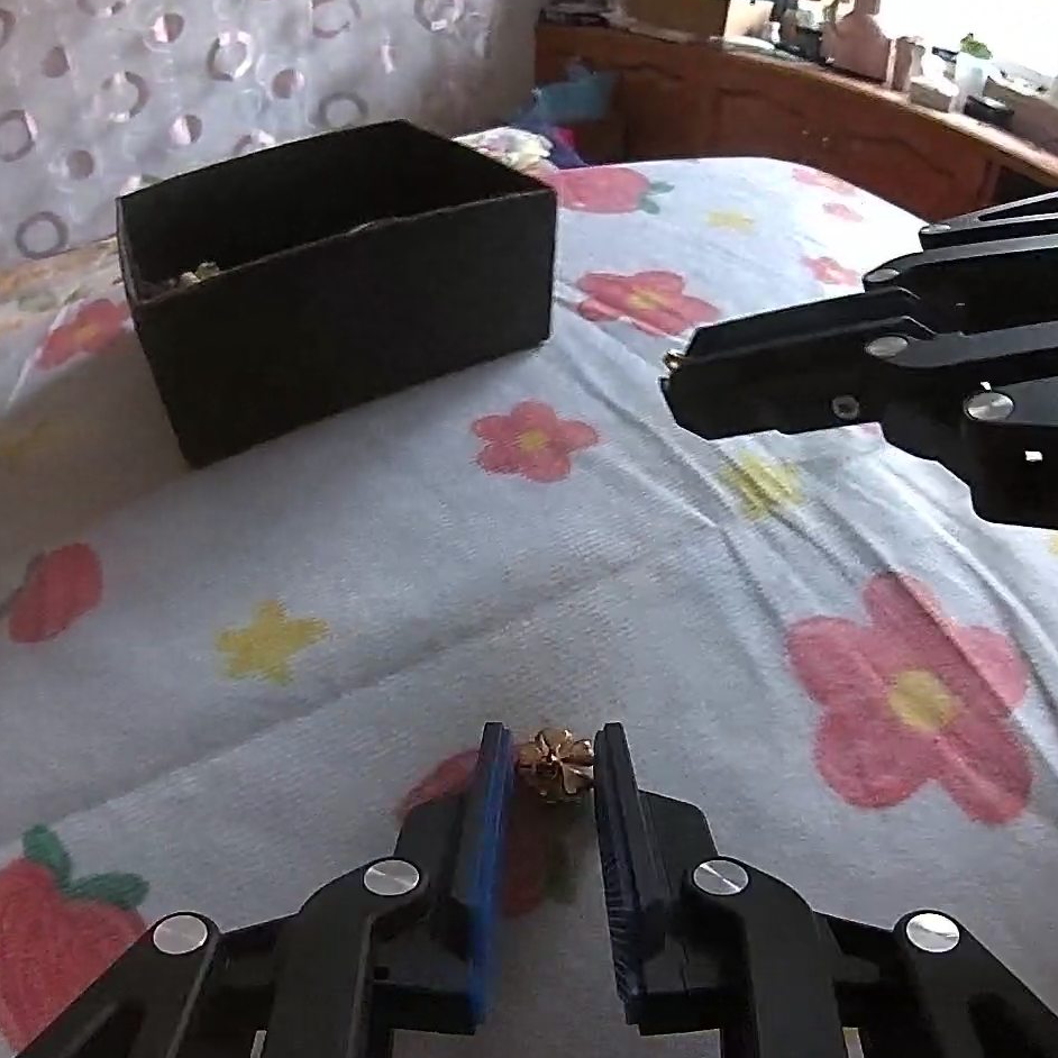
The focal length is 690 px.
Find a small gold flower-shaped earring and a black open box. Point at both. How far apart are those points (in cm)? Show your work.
Small gold flower-shaped earring: at (554, 765), depth: about 12.3 cm
Black open box: at (333, 282), depth: about 16.8 cm
Gap in the image plane: about 12.8 cm
Depth gap = 16.8 - 12.3 = 4.5 cm
Distance = sqrt(gap in the image plane^2 + depth gap^2) = sqrt(12.8^2 + 4.5^2) = 13.6 cm
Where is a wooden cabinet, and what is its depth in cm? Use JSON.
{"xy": [838, 102], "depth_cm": 112.4}
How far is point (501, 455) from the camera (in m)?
0.189
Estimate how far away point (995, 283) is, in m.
0.114
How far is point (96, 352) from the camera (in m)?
0.232
